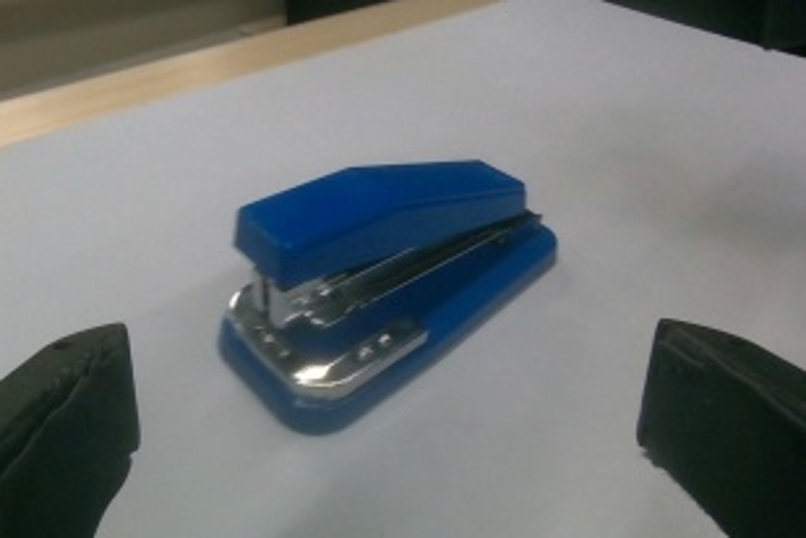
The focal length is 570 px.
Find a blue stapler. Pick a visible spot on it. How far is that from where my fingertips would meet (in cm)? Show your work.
Where the fingertips would meet: at (379, 348), depth ≈ 11.4 cm
Blue stapler: at (389, 249), depth ≈ 16.5 cm
Ahead = object depth − fingertip depth = 16.5 − 11.4 = 5.1 cm
Right of the fingertips ≈ 0.7 cm
Down from the fingertips ≈ -2.5 cm
Straight-line distance = √(ahead² + right² + down²) = √(5.1² + 0.7² + (-2.5)²) = 5.7 cm
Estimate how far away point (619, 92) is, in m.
0.35
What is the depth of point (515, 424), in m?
0.17
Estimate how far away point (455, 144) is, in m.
0.29
